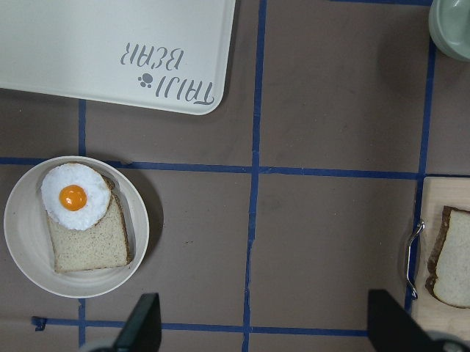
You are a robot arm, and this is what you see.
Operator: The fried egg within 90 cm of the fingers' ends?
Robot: Yes
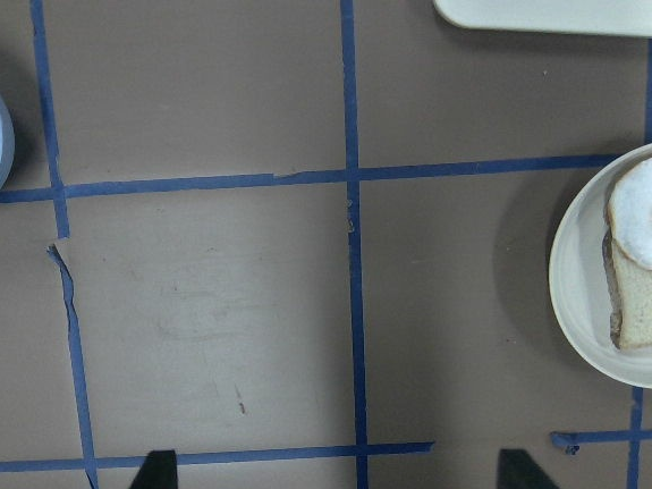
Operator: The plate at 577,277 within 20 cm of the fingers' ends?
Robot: No
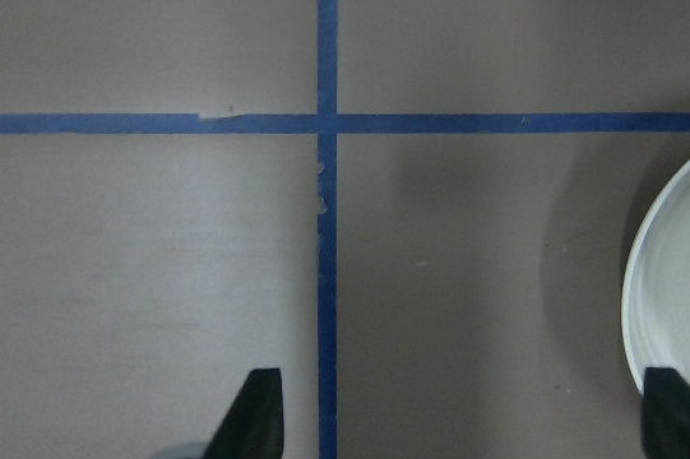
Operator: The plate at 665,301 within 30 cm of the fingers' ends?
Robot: Yes
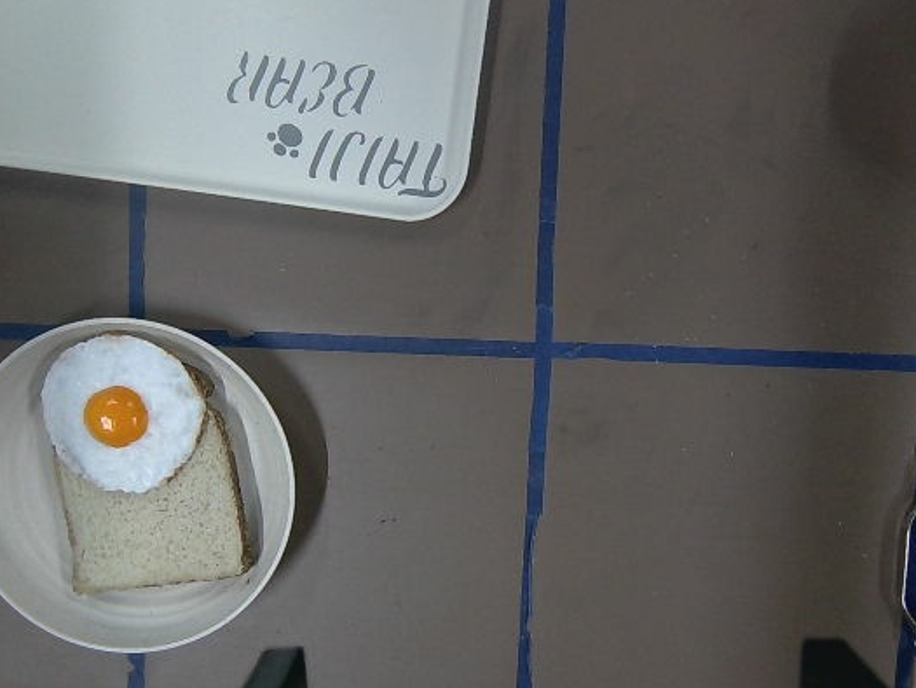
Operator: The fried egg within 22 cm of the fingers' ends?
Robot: No
